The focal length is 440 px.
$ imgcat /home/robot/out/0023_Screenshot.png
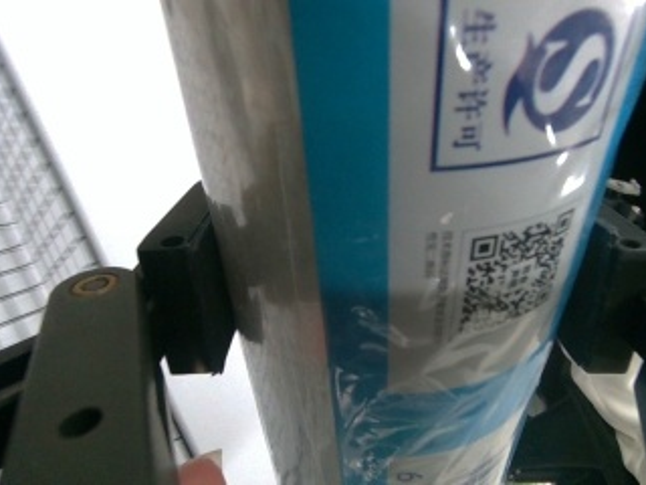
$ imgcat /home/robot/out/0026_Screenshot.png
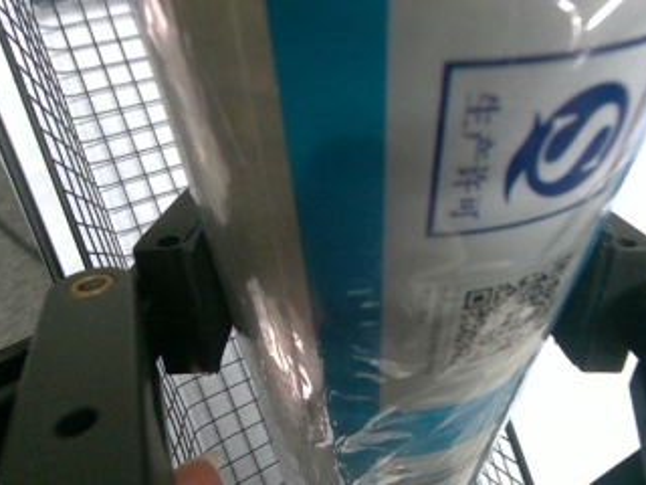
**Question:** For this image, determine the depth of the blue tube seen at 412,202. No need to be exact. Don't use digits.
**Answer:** five centimetres

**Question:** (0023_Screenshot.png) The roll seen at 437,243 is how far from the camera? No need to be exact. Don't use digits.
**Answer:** six centimetres

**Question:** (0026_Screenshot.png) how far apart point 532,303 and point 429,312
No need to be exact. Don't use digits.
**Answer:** two centimetres

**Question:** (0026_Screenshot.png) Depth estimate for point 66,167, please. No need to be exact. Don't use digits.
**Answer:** twenty centimetres

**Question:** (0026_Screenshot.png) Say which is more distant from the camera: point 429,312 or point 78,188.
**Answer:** point 78,188

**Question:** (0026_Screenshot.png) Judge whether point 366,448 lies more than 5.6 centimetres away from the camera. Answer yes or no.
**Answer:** yes

